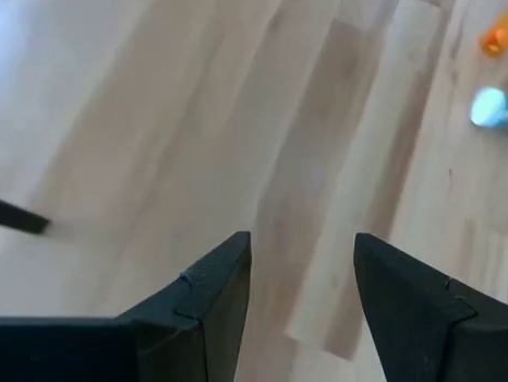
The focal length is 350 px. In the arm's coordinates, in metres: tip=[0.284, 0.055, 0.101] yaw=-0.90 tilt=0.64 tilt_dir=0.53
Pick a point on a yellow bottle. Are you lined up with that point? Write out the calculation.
Yellow bottle: at (498, 37)
Spot straight below the gripper: (274, 272)
Offset right in the picture ~ 0.168 m
Offset up in the picture ~ 0.173 m
Picture right, in the arm's axes = (cos(yaw), sin(yaw)) = (cos(-0.90), sin(-0.90)) = (0.622, -0.783)
Picture up, in the arm's axes = (-sin(yaw), cos(yaw)) = (0.783, 0.622)
Move = offset right * picture right + offset up * picture up = 0.168 * (0.622, -0.783) + 0.173 * (0.783, 0.622) = (0.240, -0.024) m
Goal = tip + move = (0.284, 0.055) + (0.240, -0.024) = (0.524, 0.031) m
Distance to move = sqrt(0.240**2 + (-0.024)**2) = 0.241 m
Lined up (within 0.02 m)? 0.241 >= 0.02, so no
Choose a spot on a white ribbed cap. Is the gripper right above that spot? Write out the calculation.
White ribbed cap: at (491, 98)
Spot straight below the gripper: (274, 272)
Offset right in the picture ~ 0.151 m
Offset up in the picture ~ 0.119 m
Picture right, in the arm's axes = (cos(yaw), sin(yaw)) = (cos(-0.90), sin(-0.90)) = (0.622, -0.783)
Picture up, in the arm's axes = (-sin(yaw), cos(yaw)) = (0.783, 0.622)
Move = offset right * picture right + offset up * picture up = 0.151 * (0.622, -0.783) + 0.119 * (0.783, 0.622) = (0.187, -0.044) m
Goal = tip + move = (0.284, 0.055) + (0.187, -0.044) = (0.471, 0.011) m
Distance to move = sqrt(0.187**2 + (-0.044)**2) = 0.192 m
Lined up (within 0.02 m)? 0.192 >= 0.02, so no
